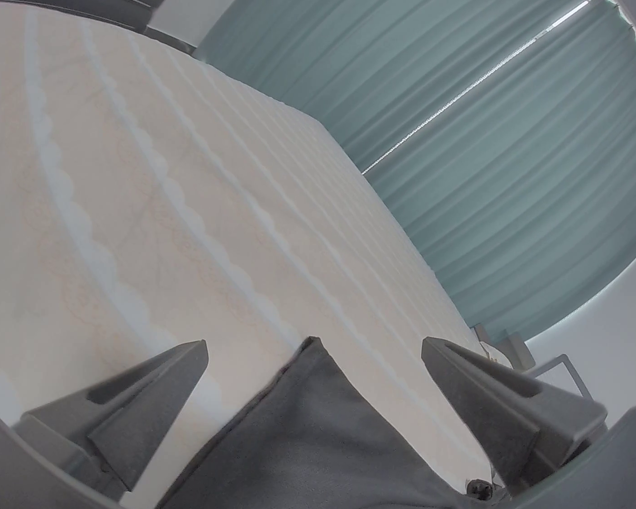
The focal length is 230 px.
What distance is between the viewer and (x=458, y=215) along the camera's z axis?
1.24 m

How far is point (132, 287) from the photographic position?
0.10 m

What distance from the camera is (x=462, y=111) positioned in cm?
101.9

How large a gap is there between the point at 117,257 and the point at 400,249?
71.4 centimetres

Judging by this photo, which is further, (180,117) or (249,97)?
(249,97)

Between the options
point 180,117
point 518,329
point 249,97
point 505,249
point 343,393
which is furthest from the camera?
point 518,329

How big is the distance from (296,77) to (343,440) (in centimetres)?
165.5

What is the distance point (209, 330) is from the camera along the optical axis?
0.13 meters

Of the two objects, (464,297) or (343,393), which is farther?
(464,297)

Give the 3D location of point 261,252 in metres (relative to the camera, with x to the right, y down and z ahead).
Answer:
(-0.050, -0.002, 0.203)

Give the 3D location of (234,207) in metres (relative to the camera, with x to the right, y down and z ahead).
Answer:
(-0.077, -0.042, 0.205)

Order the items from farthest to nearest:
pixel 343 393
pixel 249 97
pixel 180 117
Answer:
pixel 249 97, pixel 180 117, pixel 343 393

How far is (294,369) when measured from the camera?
0.503ft

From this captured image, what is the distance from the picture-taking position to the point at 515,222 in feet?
3.73

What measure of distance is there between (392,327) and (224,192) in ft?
0.94

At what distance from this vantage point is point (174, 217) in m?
0.15

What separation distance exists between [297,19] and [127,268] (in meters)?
1.78

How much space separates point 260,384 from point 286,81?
64.34 inches

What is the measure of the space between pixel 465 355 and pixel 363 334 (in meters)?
0.20

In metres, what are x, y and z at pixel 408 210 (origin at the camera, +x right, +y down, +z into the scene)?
(0.541, -0.255, 1.325)

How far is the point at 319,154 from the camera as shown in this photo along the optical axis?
61.4 centimetres

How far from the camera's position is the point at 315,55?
113.6 cm
